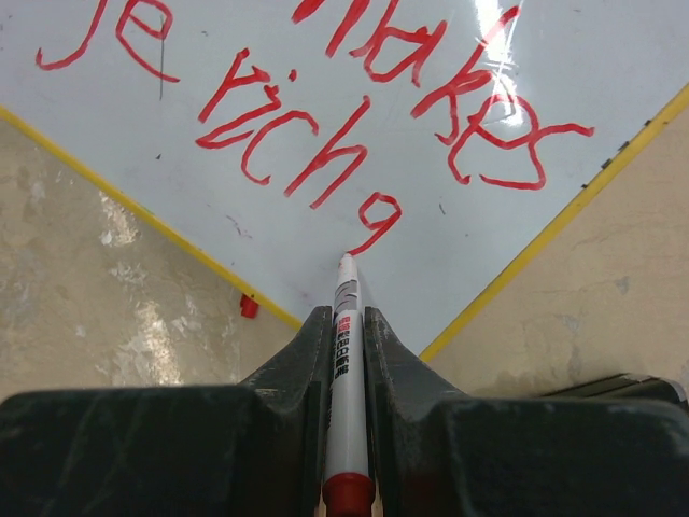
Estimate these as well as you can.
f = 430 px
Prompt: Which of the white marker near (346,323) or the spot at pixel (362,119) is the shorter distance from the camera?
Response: Should be the white marker near (346,323).

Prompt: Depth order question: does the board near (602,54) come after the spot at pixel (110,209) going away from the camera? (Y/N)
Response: N

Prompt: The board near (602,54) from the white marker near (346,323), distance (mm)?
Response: approx 136 millimetres

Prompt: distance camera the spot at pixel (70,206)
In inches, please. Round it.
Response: About 12 inches from the camera.

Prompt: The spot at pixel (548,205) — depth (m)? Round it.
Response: About 0.17 metres from the camera.

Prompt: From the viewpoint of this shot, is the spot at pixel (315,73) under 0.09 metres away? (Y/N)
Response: N

